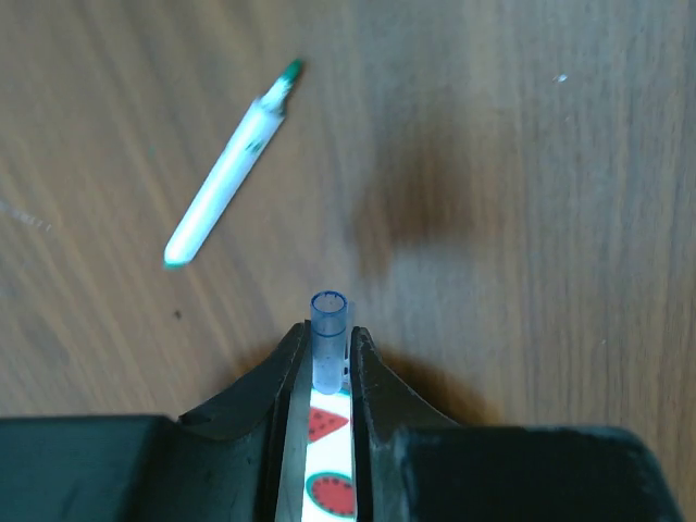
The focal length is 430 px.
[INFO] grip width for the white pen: 0.012 m.
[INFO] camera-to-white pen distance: 0.157 m.
